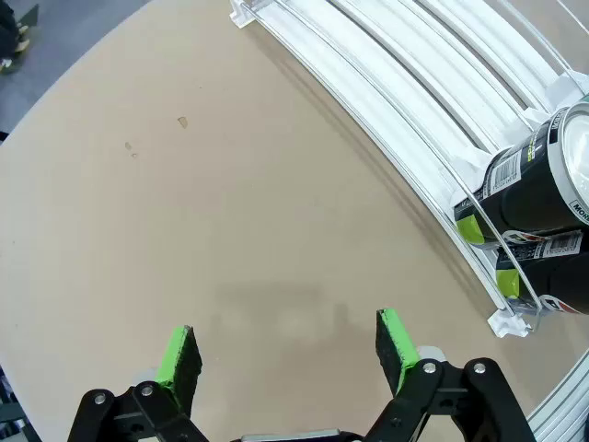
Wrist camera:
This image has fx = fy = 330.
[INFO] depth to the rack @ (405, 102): 0.254 m
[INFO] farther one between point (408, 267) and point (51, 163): point (51, 163)
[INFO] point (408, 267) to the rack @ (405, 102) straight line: 0.134 m
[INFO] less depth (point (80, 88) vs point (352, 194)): point (352, 194)
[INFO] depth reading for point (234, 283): 0.254 m
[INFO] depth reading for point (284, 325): 0.246 m
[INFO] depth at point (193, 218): 0.265 m
